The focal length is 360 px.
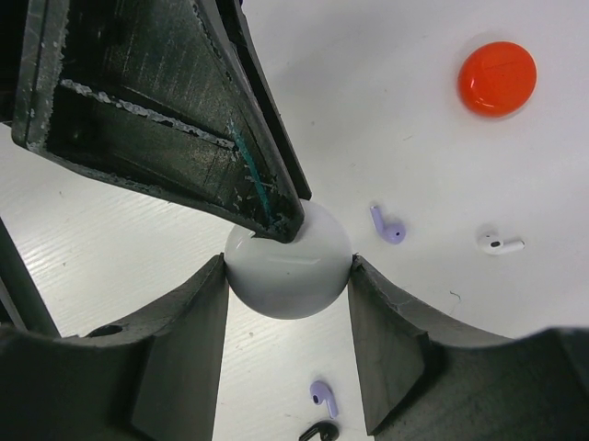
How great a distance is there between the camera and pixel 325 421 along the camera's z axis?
282 millimetres

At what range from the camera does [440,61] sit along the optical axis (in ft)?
0.84

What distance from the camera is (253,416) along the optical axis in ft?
0.95

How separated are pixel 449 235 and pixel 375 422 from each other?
19.0 centimetres

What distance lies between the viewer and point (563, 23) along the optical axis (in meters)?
0.25

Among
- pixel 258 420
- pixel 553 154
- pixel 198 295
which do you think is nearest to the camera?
pixel 198 295

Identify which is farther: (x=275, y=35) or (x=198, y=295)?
(x=275, y=35)

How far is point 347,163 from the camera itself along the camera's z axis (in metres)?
0.27

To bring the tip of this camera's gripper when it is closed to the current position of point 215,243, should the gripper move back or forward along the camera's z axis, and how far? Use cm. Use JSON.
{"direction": "forward", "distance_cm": 13.3}

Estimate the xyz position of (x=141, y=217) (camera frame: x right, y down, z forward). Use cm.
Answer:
(-12.3, -0.4, 28.8)

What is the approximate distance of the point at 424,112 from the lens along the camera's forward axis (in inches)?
10.27

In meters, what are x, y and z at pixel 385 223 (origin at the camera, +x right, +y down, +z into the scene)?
(0.068, 0.001, 0.268)

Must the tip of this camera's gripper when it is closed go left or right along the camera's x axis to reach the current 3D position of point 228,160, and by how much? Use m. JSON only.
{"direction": "left", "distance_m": 0.019}

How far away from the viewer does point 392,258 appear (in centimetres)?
27.0

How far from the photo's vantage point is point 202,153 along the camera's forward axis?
0.366ft

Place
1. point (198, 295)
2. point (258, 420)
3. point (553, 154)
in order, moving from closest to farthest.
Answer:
point (198, 295) → point (553, 154) → point (258, 420)

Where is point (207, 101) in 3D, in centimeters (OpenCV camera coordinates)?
(-2.5, -3.5, 10.4)

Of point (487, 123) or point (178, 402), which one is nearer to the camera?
point (178, 402)

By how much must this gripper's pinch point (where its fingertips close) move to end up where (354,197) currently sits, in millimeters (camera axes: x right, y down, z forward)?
(47, -35, 120)

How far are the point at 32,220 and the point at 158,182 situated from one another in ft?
0.84

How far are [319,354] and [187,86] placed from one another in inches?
9.16

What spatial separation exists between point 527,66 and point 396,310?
0.23m

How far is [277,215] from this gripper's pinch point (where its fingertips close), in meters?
0.04

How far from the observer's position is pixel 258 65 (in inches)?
5.06

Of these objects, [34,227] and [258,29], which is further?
[34,227]

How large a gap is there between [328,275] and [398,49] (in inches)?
8.02

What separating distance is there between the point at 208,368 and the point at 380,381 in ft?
0.17
